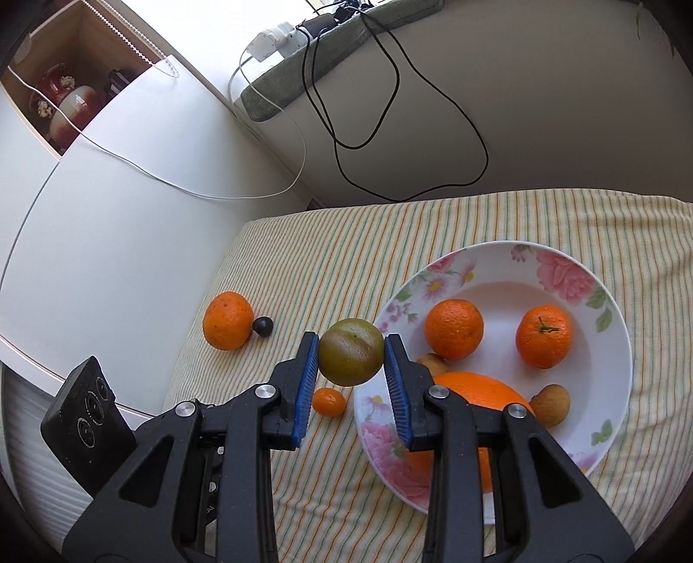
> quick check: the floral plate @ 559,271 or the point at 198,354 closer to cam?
The floral plate @ 559,271
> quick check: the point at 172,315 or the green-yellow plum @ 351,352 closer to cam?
The green-yellow plum @ 351,352
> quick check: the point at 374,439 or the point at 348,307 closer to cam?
The point at 374,439
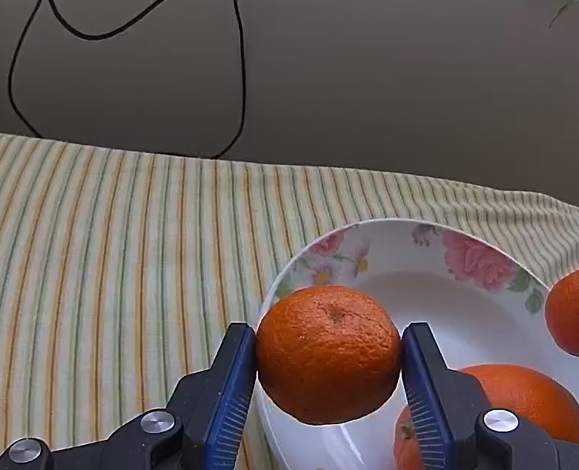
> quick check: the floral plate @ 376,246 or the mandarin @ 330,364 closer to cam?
The mandarin
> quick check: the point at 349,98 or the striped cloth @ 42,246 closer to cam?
The striped cloth @ 42,246
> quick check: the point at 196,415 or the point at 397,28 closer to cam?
The point at 196,415
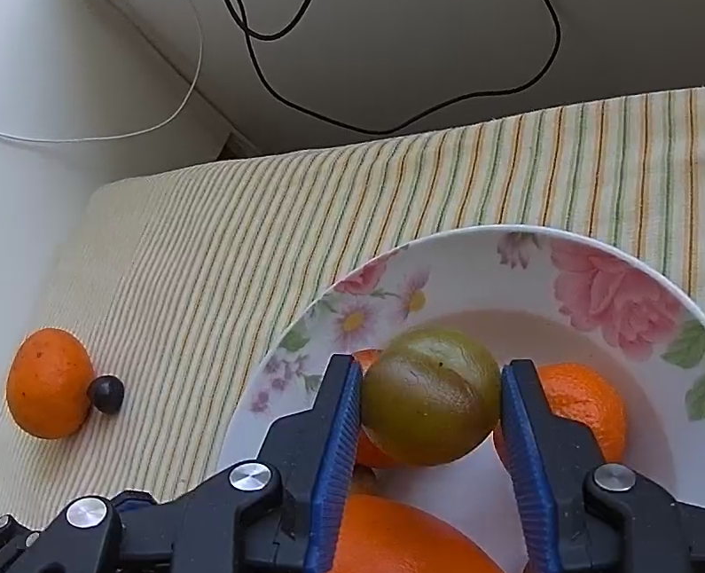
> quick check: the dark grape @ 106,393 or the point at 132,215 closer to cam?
The dark grape @ 106,393
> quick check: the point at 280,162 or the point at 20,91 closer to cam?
The point at 280,162
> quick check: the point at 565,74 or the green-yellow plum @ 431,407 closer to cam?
The green-yellow plum @ 431,407
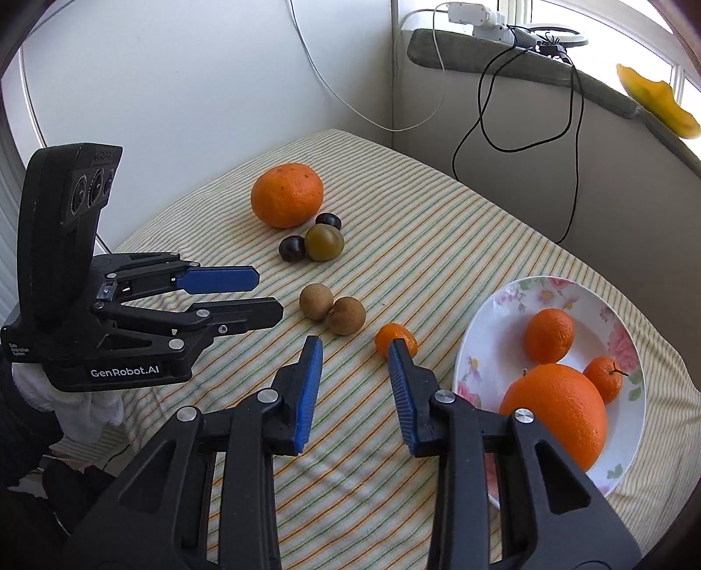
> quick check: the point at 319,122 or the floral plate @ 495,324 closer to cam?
The floral plate @ 495,324
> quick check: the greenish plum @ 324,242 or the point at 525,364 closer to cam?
The point at 525,364
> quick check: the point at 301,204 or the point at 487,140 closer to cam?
The point at 301,204
